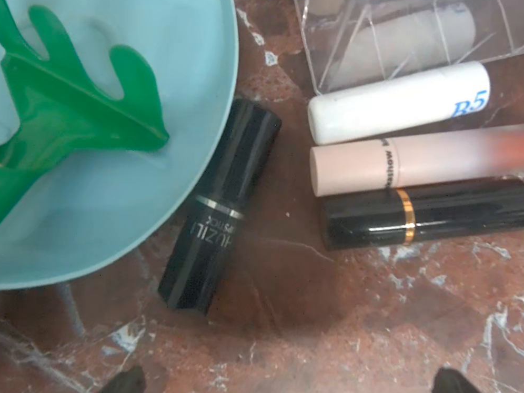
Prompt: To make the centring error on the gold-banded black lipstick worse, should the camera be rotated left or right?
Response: left

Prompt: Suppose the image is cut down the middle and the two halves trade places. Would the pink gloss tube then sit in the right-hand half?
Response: no

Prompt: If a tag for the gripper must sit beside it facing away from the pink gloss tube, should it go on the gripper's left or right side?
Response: left

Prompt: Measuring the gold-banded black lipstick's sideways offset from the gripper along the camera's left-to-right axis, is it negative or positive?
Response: positive

